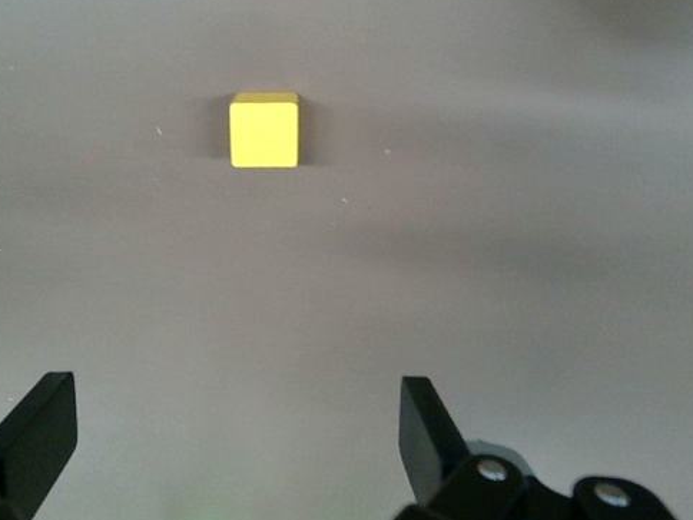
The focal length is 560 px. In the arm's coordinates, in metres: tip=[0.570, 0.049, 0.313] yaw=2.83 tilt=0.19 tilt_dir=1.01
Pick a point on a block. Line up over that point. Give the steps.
Block: at (264, 129)
Spot straight below the gripper: (278, 161)
Gap right in the image ≈ -0.010 m
Gap up in the image ≈ 0.024 m
Image right, in the arm's axes = (cos(yaw), sin(yaw)) = (cos(2.83), sin(2.83)) = (-0.952, 0.307)
Image up, in the arm's axes = (-sin(yaw), cos(yaw)) = (-0.307, -0.952)
Move = gap right × image right + gap up × image up = -0.010 × (-0.952, 0.307) + 0.024 × (-0.307, -0.952) = (0.002, -0.026) m
New position = tip + move = (0.570, 0.049) + (0.002, -0.026) = (0.572, 0.023) m
Length of the move = √(0.002² + (-0.026)²) = 0.026 m
Lined up to begin with (within 0.02 m)? 0.026 ≥ 0.02, so no
